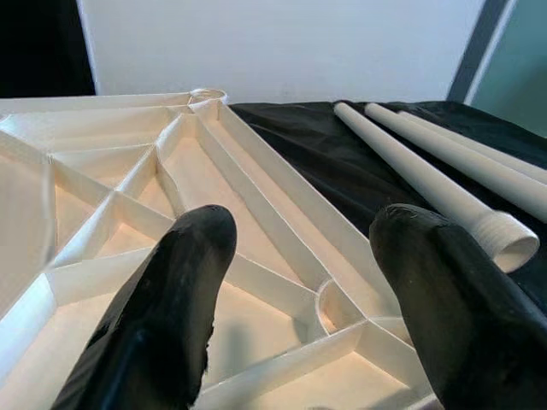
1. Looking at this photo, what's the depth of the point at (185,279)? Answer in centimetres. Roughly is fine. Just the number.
7
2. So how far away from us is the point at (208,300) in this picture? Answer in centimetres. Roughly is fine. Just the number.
8
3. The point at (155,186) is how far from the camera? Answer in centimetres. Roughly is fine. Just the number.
32
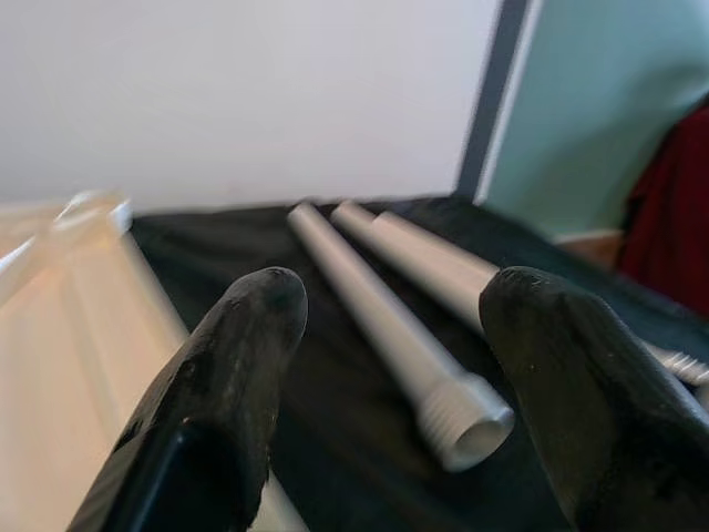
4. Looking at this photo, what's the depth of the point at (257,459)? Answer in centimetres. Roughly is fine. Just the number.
7
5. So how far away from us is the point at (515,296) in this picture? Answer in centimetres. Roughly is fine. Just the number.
9
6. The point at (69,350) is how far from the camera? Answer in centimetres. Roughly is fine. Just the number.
30
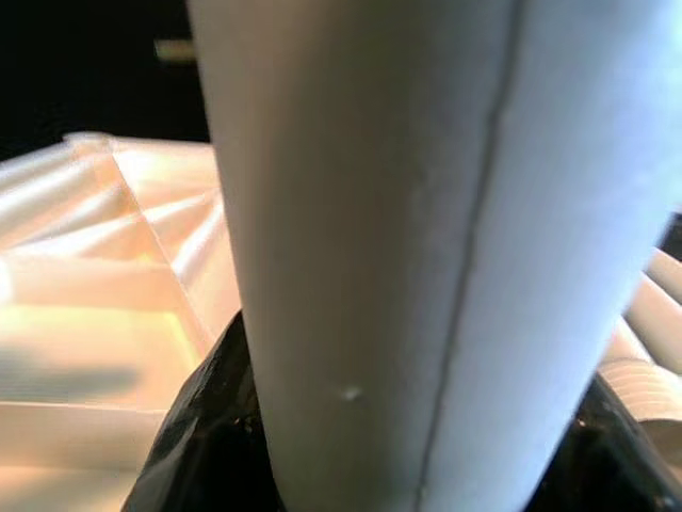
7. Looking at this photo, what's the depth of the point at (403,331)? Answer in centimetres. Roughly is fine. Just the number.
5
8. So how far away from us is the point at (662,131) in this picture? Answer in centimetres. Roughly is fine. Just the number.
4
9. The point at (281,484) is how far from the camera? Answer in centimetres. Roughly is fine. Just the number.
6
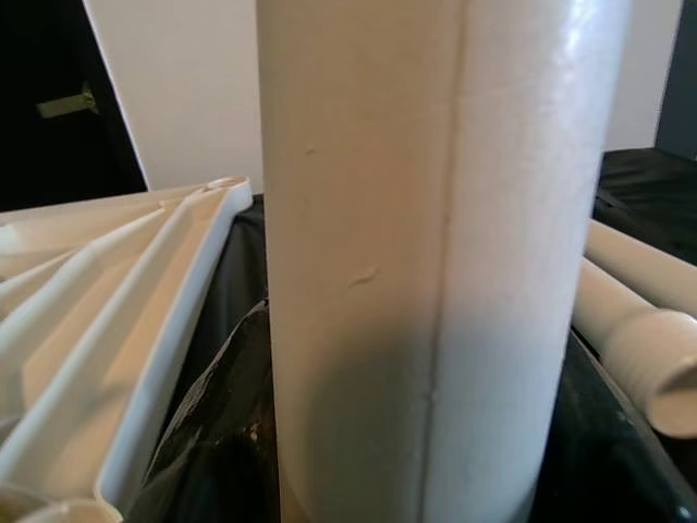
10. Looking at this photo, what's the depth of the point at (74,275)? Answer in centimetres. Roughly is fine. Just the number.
38
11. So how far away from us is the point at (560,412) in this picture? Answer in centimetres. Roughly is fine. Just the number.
6
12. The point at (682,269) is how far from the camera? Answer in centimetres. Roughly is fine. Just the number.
23
